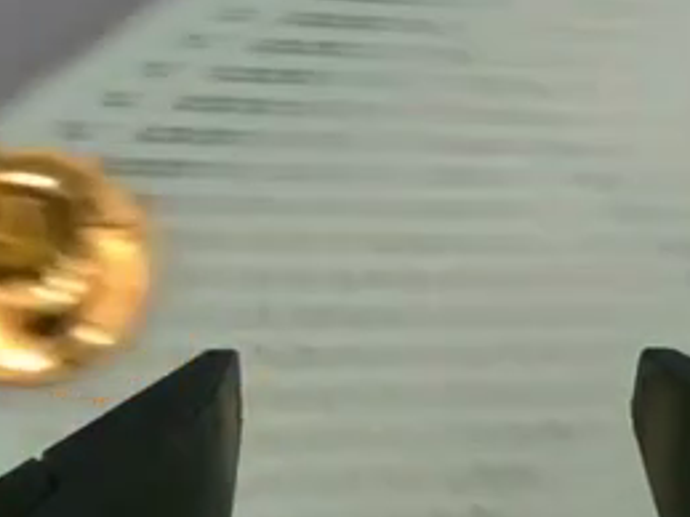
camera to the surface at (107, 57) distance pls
The surface at (107, 57) sits 273mm from the camera.
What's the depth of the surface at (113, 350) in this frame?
In camera coordinates, the surface at (113, 350) has a depth of 235mm.
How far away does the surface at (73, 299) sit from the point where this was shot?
The surface at (73, 299) appears at a camera distance of 229mm.
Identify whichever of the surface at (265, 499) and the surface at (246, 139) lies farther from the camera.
In this photo, of the surface at (265, 499) and the surface at (246, 139), the more distant one is the surface at (246, 139).
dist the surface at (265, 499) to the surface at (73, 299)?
The distance separating the surface at (265, 499) and the surface at (73, 299) is roughly 73mm.
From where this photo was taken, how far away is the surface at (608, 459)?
The depth of the surface at (608, 459) is 244mm.
